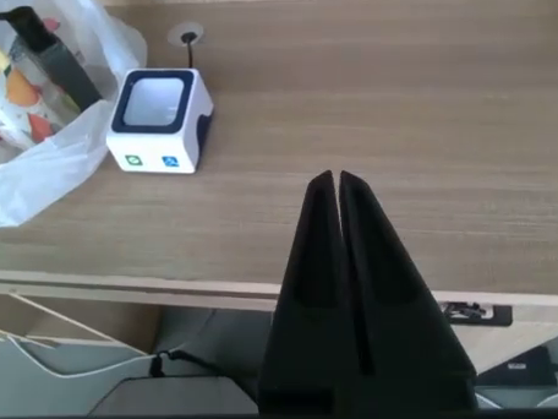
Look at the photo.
Quick one: the spot at (501, 32) or the scanner at (159, 121), which is farther out from the camera? the spot at (501, 32)
Quick one: the spot at (540, 77) or the spot at (446, 186), which is farther out from the camera? the spot at (540, 77)
Quick one: the spot at (226, 298) or the spot at (253, 52), which is farther out from the camera? the spot at (253, 52)
Looking at this photo, what's the depth of the spot at (132, 237)? Round it. 43 cm
Depth estimate for the spot at (214, 143), please. Round it. 49 cm
